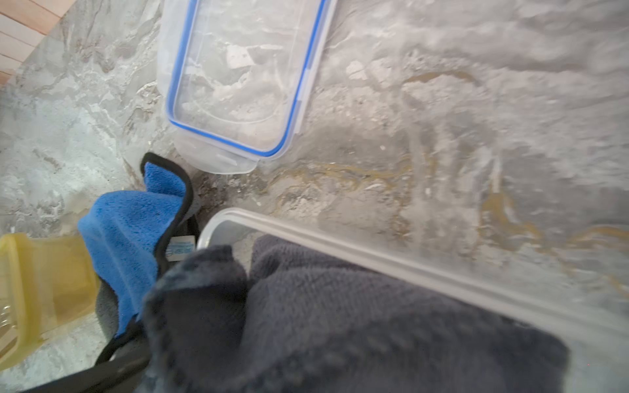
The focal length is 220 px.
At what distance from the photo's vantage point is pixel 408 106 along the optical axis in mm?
143

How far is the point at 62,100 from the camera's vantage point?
1.177 ft

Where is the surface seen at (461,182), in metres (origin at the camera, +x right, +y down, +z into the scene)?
(0.094, -0.006, 0.129)

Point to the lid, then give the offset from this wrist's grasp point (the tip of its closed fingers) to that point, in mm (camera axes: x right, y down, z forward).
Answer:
(238, 79), offset (-59, -149, 107)

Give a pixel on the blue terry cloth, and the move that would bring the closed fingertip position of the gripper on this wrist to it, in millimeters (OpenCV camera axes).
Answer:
(129, 232), offset (-132, -23, 72)

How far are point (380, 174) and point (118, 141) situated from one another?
32.5cm

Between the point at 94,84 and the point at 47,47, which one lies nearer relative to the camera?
the point at 94,84

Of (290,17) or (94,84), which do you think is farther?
(94,84)

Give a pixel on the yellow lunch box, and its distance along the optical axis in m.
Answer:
(41, 283), 0.241 m

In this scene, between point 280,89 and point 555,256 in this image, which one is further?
point 280,89

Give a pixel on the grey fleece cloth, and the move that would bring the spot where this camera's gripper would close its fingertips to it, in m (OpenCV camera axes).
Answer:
(323, 324), offset (0.005, -0.018, -0.037)

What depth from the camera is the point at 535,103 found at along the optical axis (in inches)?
4.60

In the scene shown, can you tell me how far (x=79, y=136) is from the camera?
330 mm

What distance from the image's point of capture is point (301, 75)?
17.5 centimetres

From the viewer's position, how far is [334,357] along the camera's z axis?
0.05 m

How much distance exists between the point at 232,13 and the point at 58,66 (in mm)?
385

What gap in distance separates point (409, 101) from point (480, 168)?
56mm

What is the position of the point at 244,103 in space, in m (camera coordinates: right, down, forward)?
(-0.052, -0.076, 0.199)

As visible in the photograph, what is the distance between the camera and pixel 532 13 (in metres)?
0.12

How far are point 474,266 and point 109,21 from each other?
1.576 ft

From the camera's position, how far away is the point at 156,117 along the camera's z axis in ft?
0.83
